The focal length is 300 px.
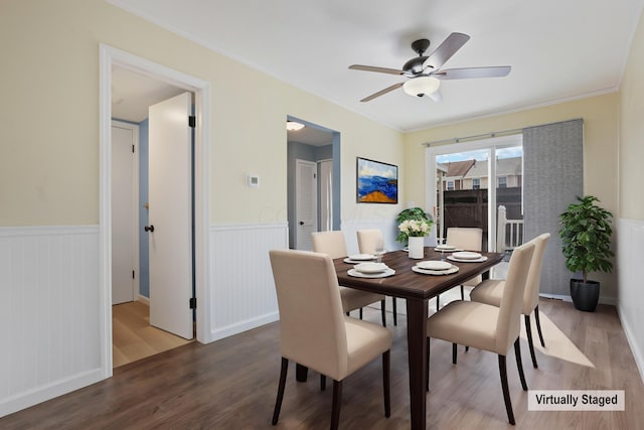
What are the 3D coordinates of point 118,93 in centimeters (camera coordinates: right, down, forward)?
(-201, -120, 301)

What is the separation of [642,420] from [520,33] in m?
2.63

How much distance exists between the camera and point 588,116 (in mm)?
3678

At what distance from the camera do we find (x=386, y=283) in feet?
5.21

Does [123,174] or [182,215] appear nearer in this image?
[182,215]

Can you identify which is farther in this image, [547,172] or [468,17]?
[547,172]

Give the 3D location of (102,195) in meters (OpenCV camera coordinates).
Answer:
(-1.43, -0.12, 1.99)

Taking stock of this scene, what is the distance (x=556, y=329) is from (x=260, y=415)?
8.97 ft

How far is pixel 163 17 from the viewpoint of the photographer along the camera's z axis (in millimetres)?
2227

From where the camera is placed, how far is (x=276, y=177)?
3146 millimetres

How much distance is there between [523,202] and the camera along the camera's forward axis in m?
4.02

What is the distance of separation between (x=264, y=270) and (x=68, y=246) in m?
1.56

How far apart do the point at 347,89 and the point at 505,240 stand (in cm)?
326

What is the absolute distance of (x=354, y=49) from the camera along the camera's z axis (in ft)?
8.71

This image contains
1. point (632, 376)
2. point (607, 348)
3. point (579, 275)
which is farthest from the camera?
point (579, 275)

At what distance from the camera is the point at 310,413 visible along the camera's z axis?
1640mm

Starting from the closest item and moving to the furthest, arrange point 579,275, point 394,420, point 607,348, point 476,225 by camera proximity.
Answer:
1. point 394,420
2. point 607,348
3. point 579,275
4. point 476,225

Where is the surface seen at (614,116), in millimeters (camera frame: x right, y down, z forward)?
(3388, -1143, 3529)

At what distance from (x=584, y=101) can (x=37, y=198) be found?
5365 mm

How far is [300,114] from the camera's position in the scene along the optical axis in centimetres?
343

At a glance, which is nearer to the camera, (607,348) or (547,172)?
(607,348)

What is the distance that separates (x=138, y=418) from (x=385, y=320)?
6.75 ft

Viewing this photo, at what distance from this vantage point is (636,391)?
181cm
